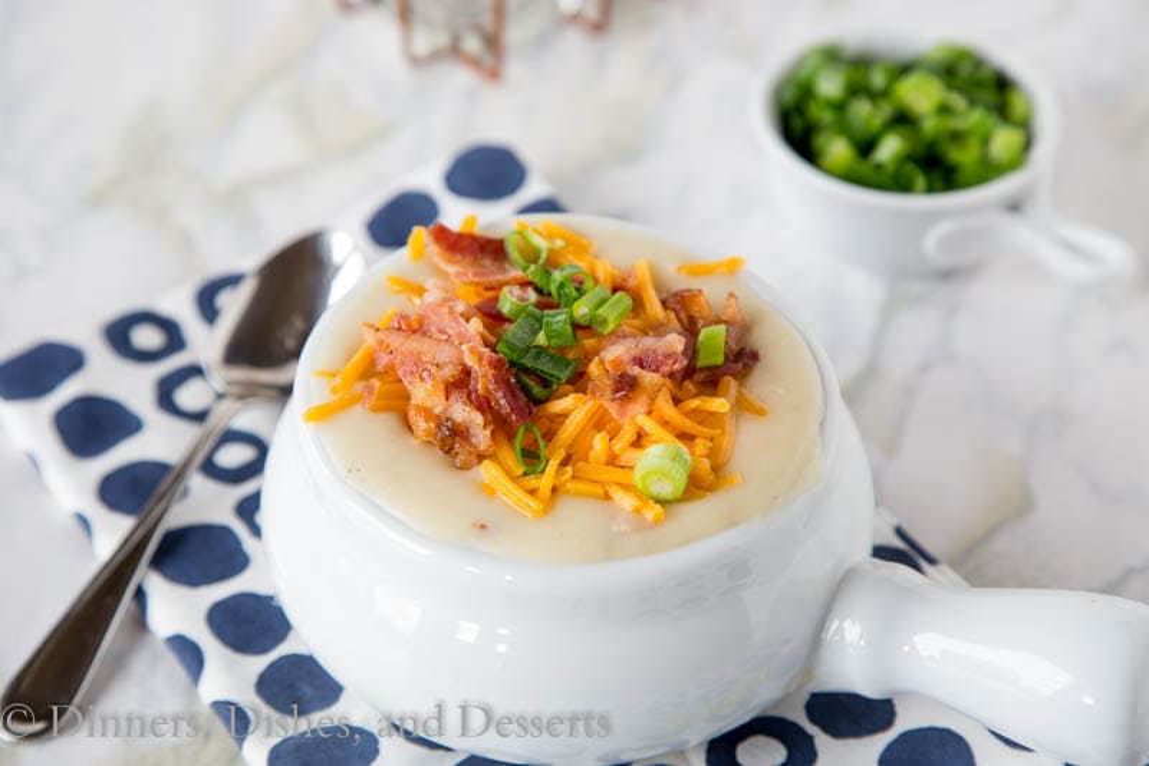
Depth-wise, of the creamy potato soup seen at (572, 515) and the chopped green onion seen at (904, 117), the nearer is the creamy potato soup.
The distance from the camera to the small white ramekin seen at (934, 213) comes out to 20 inches.
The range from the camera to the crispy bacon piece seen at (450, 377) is 15 inches.
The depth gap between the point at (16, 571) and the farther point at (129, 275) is 4 inches.
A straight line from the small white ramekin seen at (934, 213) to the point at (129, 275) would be 9 inches long.
